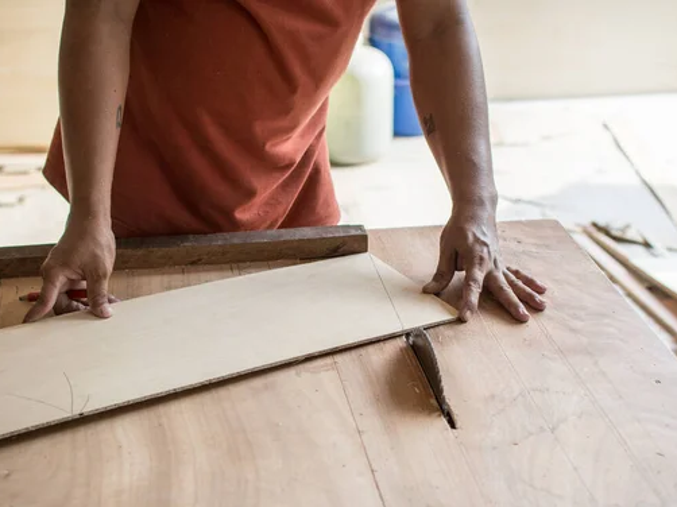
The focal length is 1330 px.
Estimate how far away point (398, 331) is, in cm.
218.3
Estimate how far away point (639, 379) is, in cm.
210.9
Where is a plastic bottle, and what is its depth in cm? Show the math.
Location: (362, 109)
Edges: (351, 163), (372, 47)
Size in pixels = sqrt((372 - 351)^2 + (163 - 47)^2) = 118 px
Real size ≈ 39.9 cm
Depth = focal length * real size / size in pixels = 1330 * 39.9 / 118 = 449.7 cm
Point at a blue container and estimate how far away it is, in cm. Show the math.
Location: (405, 111)
Edges: (399, 78), (409, 135)
Size in pixels = sqrt((409 - 399)^2 + (135 - 78)^2) = 58 px
Real size ≈ 21.0 cm
Depth = focal length * real size / size in pixels = 1330 * 21.0 / 58 = 481.6 cm
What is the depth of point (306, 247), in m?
2.365
